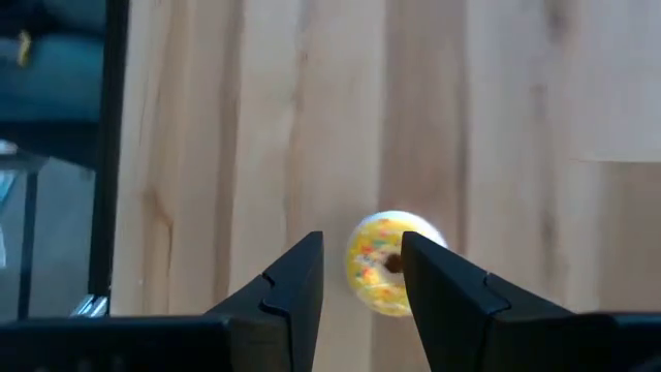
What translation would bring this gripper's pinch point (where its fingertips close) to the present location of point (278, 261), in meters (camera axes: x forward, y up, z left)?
(-0.027, 0.000, 0.025)

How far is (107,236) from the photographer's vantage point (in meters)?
0.23

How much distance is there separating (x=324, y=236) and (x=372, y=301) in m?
0.05

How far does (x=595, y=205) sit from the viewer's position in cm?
14.2

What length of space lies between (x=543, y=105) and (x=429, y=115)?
5.0cm

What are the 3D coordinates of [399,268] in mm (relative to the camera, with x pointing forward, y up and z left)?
(145, -35, -27)

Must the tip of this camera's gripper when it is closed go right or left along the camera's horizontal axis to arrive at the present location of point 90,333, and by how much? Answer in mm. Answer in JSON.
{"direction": "left", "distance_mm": 36}

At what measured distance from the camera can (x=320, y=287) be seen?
9.3 cm

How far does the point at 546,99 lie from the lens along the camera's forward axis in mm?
150

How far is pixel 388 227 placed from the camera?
146 millimetres

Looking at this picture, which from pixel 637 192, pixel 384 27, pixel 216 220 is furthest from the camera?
pixel 216 220

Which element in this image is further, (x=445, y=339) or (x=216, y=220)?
(x=216, y=220)

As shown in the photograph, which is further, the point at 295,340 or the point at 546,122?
the point at 546,122

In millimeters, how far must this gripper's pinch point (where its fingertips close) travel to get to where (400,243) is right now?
40

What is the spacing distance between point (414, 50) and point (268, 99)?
8.6 cm

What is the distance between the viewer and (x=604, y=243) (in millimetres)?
140

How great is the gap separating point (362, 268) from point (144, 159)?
0.17m

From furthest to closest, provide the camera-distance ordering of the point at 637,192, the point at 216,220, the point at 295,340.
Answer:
the point at 216,220 → the point at 637,192 → the point at 295,340

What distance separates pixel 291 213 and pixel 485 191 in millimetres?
101

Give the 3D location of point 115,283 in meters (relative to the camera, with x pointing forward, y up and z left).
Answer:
(0.228, -0.066, 0.152)

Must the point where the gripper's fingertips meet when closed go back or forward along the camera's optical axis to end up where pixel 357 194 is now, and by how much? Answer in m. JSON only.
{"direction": "forward", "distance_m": 0.067}

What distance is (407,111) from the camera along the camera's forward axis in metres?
0.17

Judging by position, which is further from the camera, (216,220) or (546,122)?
(216,220)

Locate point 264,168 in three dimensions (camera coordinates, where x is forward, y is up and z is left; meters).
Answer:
(0.195, 0.011, 0.041)

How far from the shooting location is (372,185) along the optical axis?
17.4 cm

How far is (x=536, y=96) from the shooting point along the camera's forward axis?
152 mm

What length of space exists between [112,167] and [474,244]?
0.781 ft
